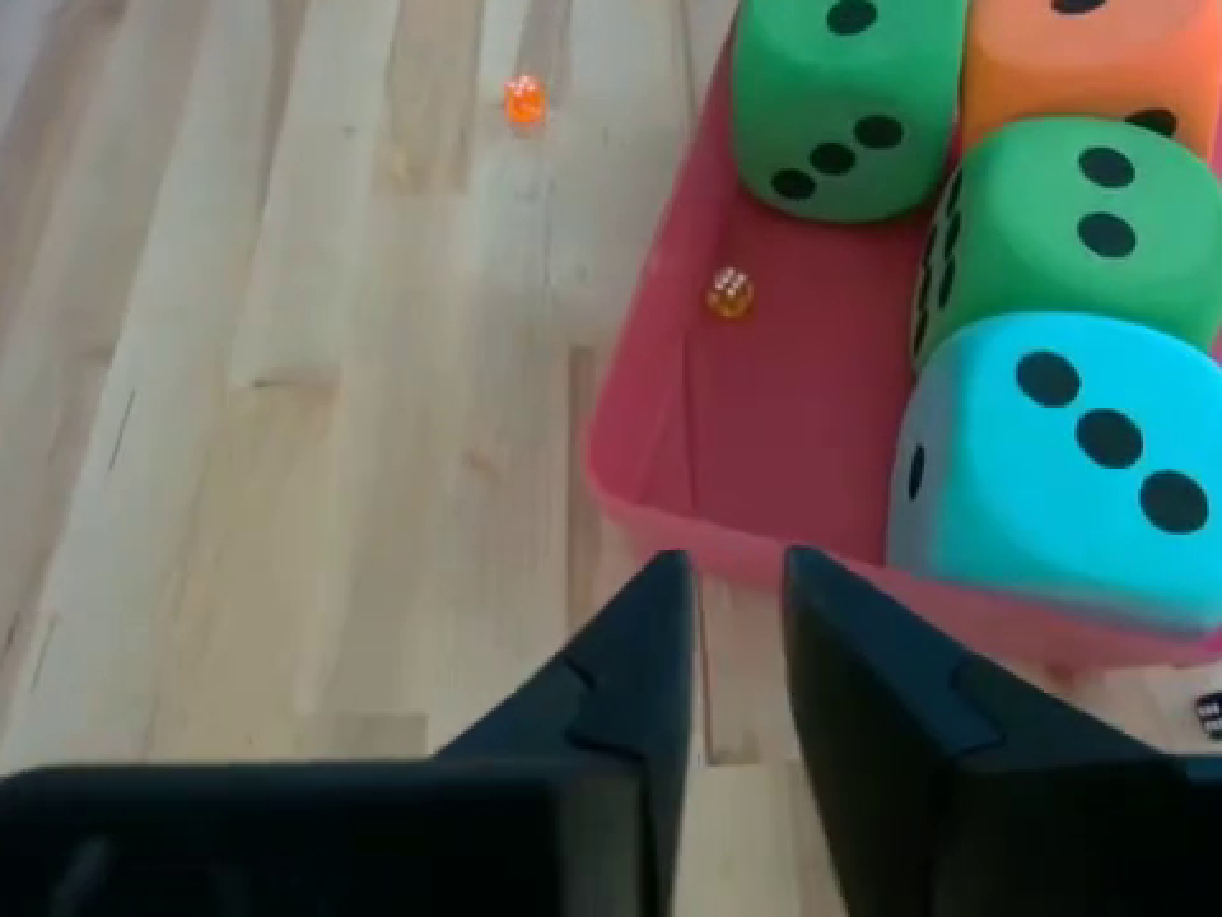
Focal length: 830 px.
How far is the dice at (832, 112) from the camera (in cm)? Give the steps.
Physical span ≈ 7.6 cm
Endpoints: (734, 112), (955, 112)
Span in the image = 955 − 734 = 221 px
Depth = focal length × physical span ÷ span in the image = 830 × 7.6 ÷ 221 = 28.5 cm
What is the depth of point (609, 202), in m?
0.35
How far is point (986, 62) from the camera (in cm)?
27.5
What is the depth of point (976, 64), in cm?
27.7
